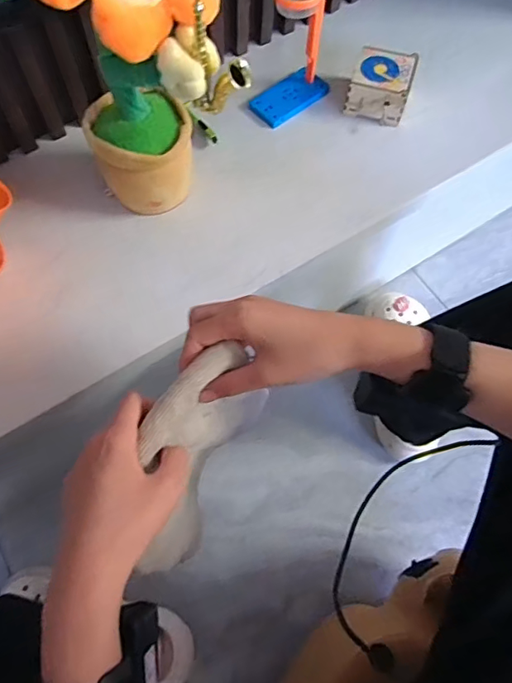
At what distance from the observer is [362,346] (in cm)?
32.0

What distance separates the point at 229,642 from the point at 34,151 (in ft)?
2.300

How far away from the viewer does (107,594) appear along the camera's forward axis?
0.275 metres

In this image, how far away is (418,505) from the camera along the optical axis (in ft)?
2.521

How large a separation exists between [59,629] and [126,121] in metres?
0.416

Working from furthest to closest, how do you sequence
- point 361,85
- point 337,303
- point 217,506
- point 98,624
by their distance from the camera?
1. point 337,303
2. point 217,506
3. point 361,85
4. point 98,624

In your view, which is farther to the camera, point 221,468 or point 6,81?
point 221,468

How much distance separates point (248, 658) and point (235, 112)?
2.379ft

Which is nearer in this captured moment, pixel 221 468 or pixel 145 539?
pixel 145 539

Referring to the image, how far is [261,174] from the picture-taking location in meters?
0.595

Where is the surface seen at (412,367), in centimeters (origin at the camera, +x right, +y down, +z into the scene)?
(9.6, 1.5, 31.5)

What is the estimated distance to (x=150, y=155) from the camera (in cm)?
45.9

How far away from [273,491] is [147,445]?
492 mm

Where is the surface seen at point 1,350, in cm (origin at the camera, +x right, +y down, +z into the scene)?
(-27.7, 0.9, 52.1)

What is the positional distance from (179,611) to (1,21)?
748mm

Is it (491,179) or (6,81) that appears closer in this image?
(6,81)

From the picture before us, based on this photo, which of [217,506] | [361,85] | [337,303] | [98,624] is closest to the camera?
[98,624]

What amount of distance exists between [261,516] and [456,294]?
1.630 feet

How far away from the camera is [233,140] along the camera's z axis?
0.596m

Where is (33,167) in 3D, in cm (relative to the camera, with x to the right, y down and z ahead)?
(-27.5, -21.5, 57.3)

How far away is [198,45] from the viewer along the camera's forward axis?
0.356 metres

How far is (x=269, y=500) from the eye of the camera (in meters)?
0.777

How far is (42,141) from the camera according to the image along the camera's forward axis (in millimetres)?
598
